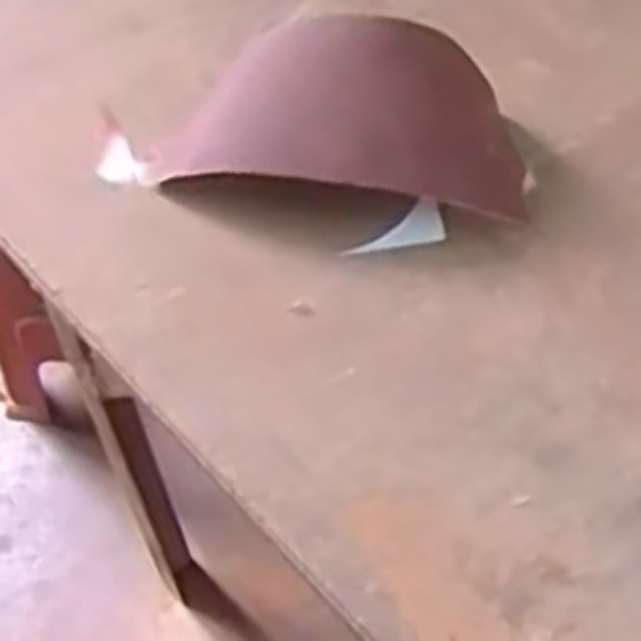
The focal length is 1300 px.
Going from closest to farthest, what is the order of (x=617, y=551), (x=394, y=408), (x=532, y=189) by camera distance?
(x=617, y=551) → (x=394, y=408) → (x=532, y=189)

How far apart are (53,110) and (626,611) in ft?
1.462

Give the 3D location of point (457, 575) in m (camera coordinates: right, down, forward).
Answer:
(0.055, 0.102, 0.512)

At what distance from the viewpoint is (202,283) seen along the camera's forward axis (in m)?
0.637

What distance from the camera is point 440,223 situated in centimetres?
64.4

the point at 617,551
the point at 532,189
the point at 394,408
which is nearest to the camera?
the point at 617,551

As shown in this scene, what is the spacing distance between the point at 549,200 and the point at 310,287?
0.132 meters

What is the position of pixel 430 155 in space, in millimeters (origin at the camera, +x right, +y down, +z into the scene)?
(55, -81, 644)

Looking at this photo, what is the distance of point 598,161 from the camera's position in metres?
0.674

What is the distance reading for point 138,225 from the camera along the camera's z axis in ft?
2.211

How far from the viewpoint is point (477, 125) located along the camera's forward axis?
644 millimetres

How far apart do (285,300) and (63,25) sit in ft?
0.941

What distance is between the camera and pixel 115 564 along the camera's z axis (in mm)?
1320

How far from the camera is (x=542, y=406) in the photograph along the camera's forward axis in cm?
56.8

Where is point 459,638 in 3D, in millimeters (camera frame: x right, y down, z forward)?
(54, 123, 495)

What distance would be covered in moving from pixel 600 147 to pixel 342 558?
27.9 centimetres

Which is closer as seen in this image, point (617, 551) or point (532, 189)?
point (617, 551)

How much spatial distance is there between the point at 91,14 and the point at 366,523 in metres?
0.415

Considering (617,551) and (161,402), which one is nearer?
(617,551)

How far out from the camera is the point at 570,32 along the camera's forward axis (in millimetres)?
756

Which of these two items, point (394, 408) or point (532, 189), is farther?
point (532, 189)

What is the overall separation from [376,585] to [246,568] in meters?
0.841

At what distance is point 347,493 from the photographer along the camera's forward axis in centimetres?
55.0
